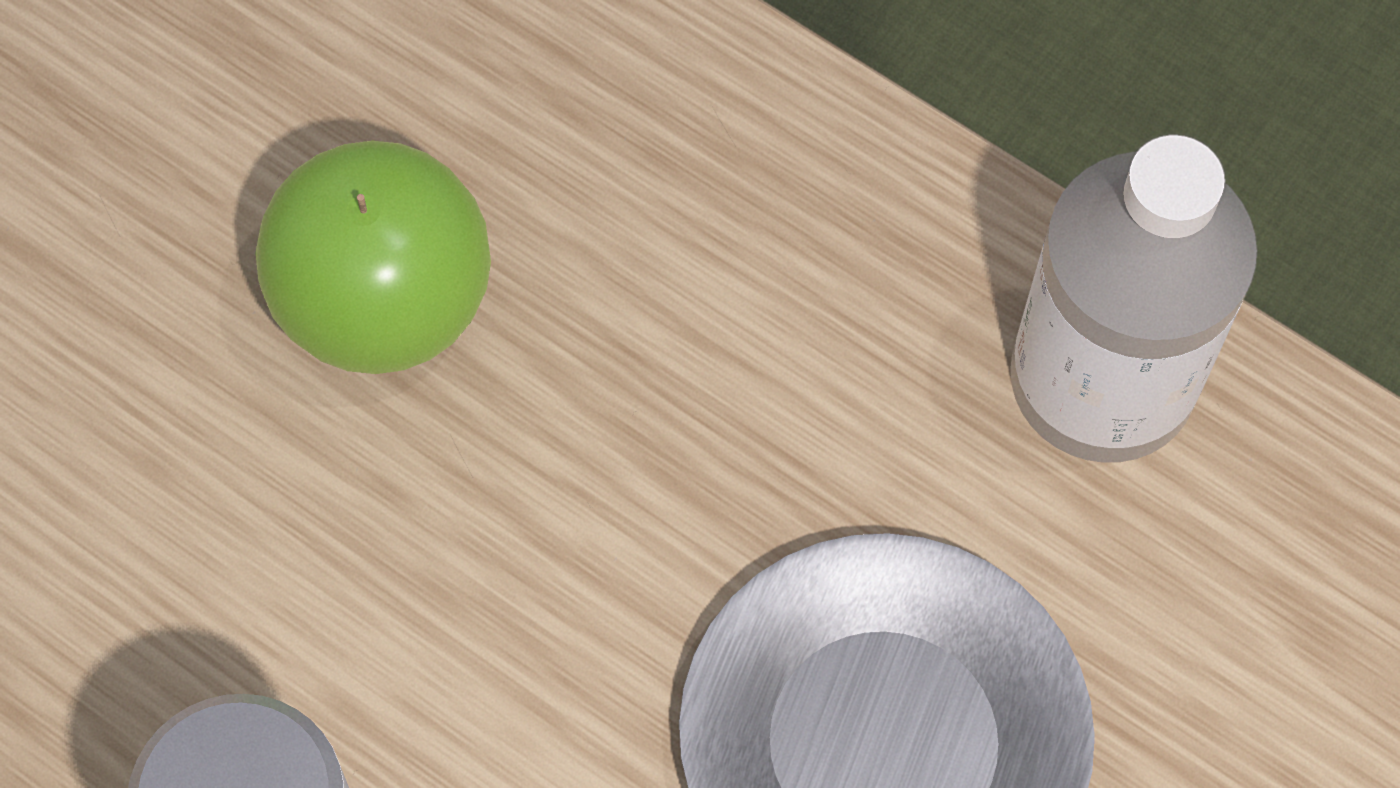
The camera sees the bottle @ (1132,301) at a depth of 93.3 cm.
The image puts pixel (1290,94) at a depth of 215.7 cm.
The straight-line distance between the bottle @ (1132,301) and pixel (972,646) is 14.8 cm.
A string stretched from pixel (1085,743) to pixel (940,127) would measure 25.1 cm.
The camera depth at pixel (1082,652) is 101.7 cm.
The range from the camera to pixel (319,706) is 100.6 cm.
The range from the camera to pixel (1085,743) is 98.5 cm.
